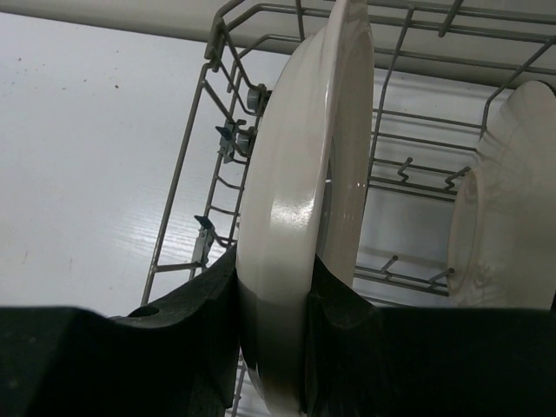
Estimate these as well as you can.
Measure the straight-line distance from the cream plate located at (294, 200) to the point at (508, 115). 21.4 cm
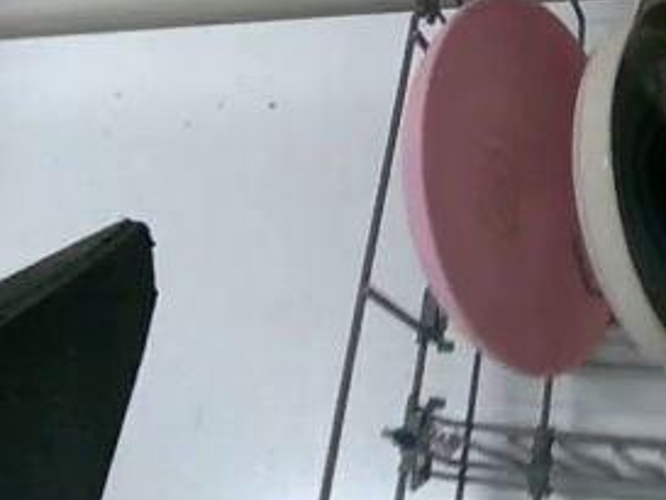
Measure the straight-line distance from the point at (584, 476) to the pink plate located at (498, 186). 17.5 cm
